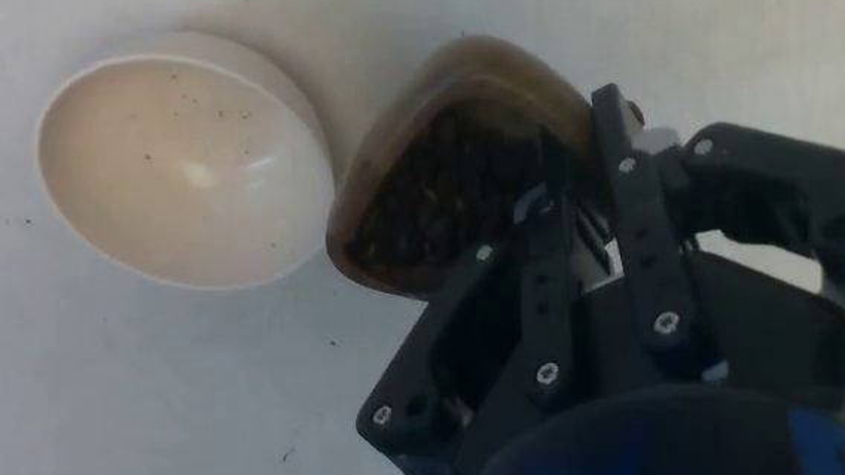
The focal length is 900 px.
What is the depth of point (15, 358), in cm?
52.9
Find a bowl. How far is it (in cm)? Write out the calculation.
Location: (179, 161)
Endpoints: (67, 220), (316, 113)
Size in the image = √((316 - 67)² + (220 - 113)²) = 271 px
Physical size ≈ 11.7 cm
Distance = focal length × physical size / size in the image = 900 × 11.7 / 271 = 38.9 cm
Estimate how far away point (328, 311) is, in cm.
49.8
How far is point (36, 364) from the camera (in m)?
0.53
